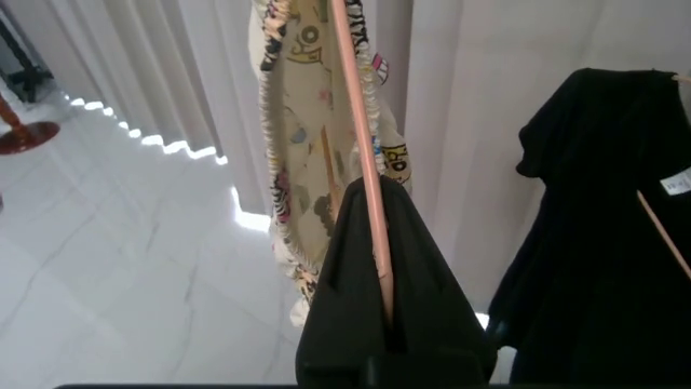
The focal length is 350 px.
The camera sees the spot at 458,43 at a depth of 0.80m.
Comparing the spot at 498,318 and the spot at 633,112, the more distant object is the spot at 498,318.
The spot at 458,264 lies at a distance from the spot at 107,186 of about 1.80m.
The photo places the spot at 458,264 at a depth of 1.26m.
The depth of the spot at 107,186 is 1.84m.
